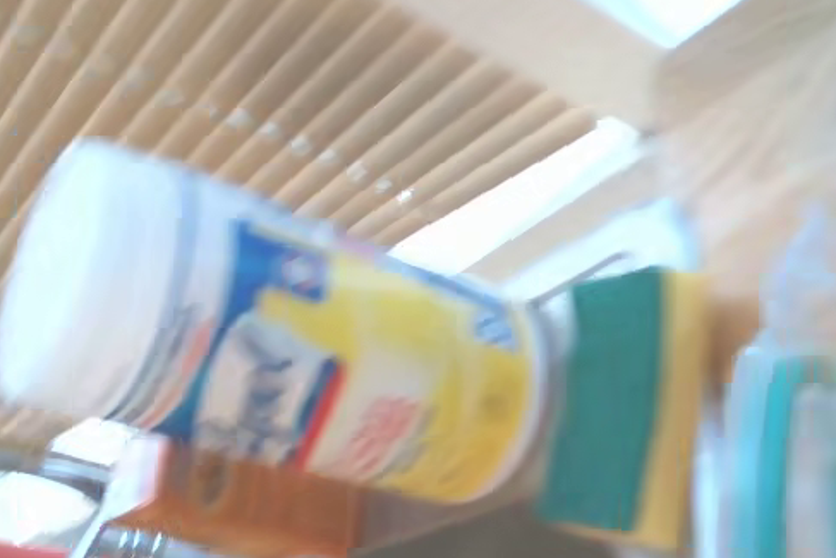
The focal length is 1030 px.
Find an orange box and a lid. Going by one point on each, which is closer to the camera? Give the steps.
Orange box: pixel (225, 505), depth ≈ 51.0 cm
Lid: pixel (88, 282), depth ≈ 35.6 cm
Comparison: 35.6 < 51.0
Closer: lid
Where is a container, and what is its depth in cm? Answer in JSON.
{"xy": [175, 308], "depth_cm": 36.7}
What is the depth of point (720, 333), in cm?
40.0
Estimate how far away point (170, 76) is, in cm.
59.6
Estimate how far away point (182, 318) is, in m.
0.369
